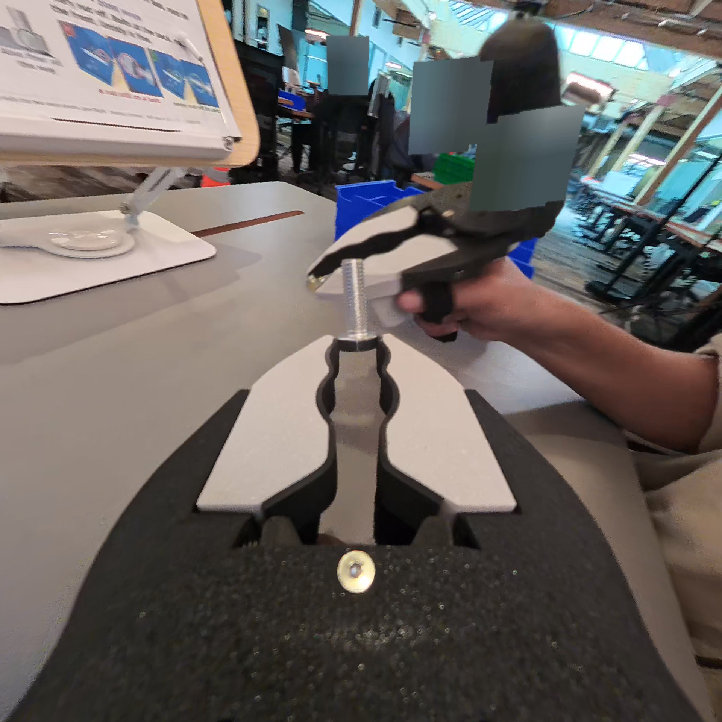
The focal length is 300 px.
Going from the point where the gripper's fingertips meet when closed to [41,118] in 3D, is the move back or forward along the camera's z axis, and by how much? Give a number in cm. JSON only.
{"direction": "forward", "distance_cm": 6.5}

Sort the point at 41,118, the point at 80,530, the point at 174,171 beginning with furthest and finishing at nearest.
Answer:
the point at 174,171 → the point at 41,118 → the point at 80,530

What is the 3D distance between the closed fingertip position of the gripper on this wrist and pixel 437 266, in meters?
0.077

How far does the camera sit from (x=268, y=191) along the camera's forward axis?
2.224ft

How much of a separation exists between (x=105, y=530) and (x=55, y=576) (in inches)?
0.87

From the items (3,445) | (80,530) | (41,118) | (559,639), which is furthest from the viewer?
(41,118)

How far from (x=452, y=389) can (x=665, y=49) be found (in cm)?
826.4

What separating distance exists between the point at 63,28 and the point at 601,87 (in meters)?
2.773

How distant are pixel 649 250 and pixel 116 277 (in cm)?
597.4

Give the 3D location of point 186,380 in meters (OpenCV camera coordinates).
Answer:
(-0.137, 0.016, 0.239)

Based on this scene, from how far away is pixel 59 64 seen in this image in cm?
21.6

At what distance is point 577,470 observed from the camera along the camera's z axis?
0.885ft

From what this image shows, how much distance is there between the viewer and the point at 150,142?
24.9cm

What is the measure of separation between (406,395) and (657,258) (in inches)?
211.93

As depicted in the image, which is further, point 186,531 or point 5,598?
point 5,598

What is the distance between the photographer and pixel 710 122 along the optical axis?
190.39 inches

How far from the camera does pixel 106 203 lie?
0.437 metres

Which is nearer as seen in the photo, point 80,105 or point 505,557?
point 505,557

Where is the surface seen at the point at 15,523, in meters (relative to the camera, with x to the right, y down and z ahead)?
(-0.170, 0.080, 0.149)

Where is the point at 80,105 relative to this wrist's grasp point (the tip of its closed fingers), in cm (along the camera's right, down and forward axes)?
(-20.8, -18.1, 8.3)

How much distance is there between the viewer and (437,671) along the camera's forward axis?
0.129 ft

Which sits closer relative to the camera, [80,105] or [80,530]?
[80,530]

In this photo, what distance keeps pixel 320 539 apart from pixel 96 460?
0.463 ft

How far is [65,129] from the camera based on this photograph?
206 mm

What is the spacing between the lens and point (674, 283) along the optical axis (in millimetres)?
3416

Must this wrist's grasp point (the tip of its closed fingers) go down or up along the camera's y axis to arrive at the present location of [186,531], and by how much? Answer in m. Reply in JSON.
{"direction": "down", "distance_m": 0.042}

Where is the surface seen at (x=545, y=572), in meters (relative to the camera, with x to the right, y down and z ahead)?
(0.032, 0.037, 0.052)
